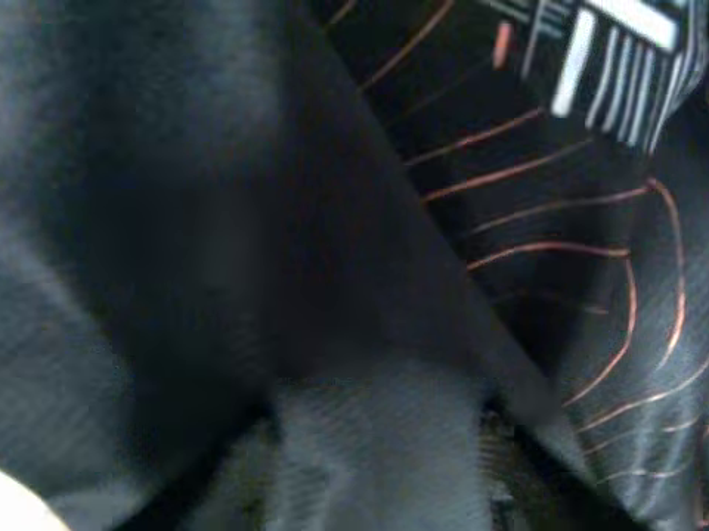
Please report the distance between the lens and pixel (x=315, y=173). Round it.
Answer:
8 centimetres
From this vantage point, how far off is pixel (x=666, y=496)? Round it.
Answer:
13 centimetres
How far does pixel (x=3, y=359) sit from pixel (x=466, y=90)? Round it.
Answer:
9 centimetres
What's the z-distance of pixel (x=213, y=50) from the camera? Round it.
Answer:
7 centimetres
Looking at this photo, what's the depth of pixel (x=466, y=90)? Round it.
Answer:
8 centimetres
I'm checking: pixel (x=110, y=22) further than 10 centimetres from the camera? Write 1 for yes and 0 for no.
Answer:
0
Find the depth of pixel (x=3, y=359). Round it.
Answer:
8 centimetres
